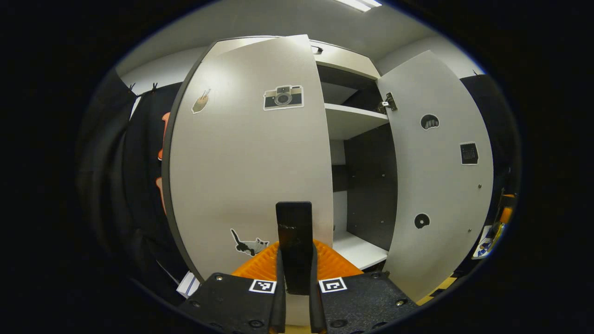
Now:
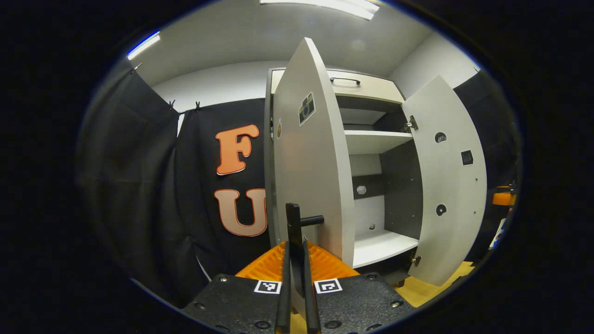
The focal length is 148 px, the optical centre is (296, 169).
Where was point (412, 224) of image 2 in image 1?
[379, 230]
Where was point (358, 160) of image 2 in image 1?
hidden
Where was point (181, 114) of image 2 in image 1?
[138, 97]
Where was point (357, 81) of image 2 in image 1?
[319, 49]
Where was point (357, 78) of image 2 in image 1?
[321, 46]
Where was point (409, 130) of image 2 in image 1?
[384, 110]
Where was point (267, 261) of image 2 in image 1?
on the gripper
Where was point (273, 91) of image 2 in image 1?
[204, 59]
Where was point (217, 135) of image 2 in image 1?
[163, 117]
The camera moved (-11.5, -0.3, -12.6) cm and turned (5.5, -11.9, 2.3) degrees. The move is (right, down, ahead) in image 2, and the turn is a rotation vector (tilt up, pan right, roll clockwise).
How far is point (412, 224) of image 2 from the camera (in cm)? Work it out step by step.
Same point in image 1: (379, 230)
Lens distortion: too large to triangulate
Depth ≈ 43.4 cm
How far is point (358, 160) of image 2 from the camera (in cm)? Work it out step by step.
Same point in image 1: hidden, so can't triangulate
Depth ≈ 70.8 cm
